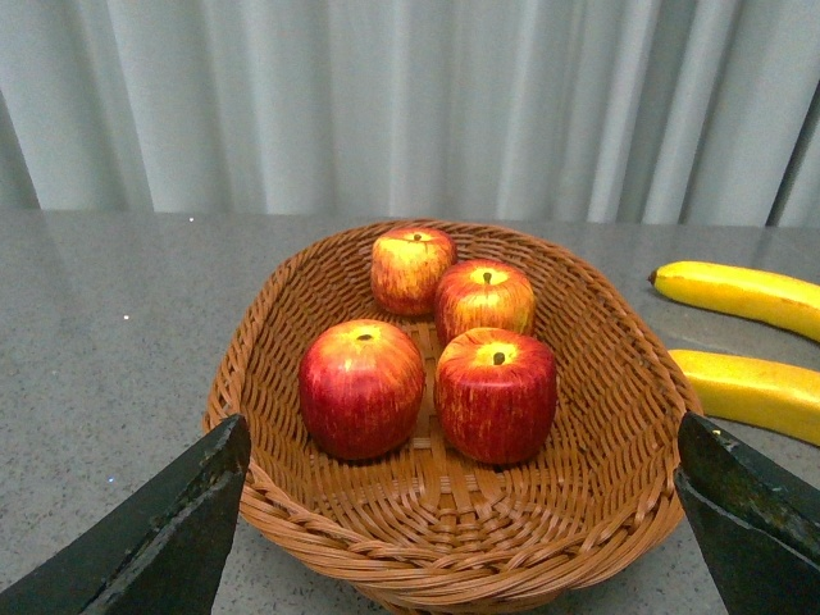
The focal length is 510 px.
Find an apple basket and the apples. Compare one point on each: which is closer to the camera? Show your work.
Apple basket: pixel (449, 564), depth ≈ 16.7 cm
Apples: pixel (493, 391), depth ≈ 24.6 cm
Depths: 16.7 < 24.6
Closer: apple basket
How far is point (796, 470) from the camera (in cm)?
29.9
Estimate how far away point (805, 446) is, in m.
0.317
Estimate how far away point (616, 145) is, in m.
0.624
